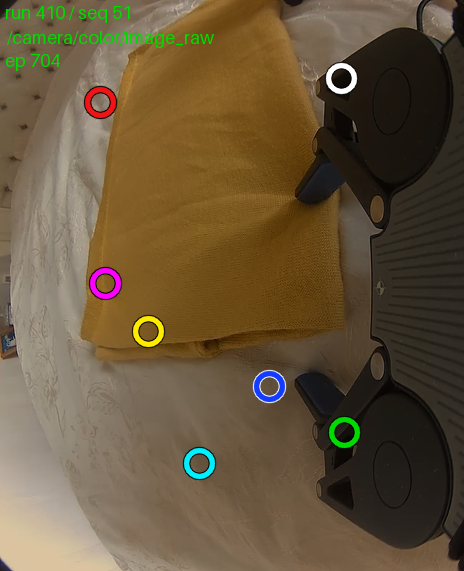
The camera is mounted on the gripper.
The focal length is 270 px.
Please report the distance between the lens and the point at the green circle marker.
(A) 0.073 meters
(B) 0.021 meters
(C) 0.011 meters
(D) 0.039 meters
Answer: A
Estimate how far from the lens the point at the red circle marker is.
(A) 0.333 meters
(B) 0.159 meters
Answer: A
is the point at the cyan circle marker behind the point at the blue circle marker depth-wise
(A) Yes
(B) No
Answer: A
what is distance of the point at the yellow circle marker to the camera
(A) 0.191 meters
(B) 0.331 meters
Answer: A
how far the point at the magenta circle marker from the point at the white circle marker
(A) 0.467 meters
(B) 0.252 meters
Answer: B
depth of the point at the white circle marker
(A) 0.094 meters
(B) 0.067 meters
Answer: B
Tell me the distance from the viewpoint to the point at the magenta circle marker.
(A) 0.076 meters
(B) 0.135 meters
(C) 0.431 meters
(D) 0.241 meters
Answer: D
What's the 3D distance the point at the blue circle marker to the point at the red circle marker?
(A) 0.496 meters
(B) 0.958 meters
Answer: A
